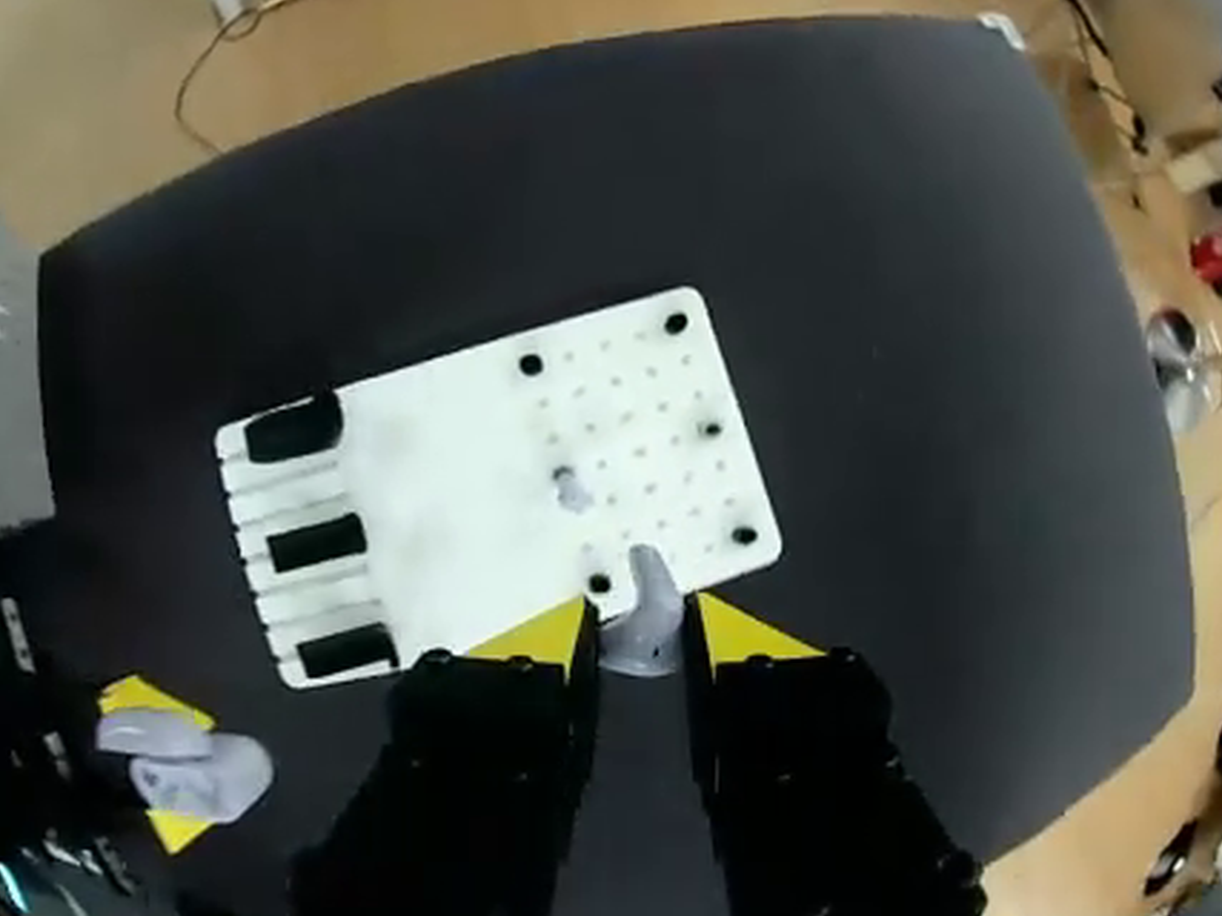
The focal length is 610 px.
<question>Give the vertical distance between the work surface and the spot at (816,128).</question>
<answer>approximately 0.000 m</answer>
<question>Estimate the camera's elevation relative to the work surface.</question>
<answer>approximately 0.322 m</answer>
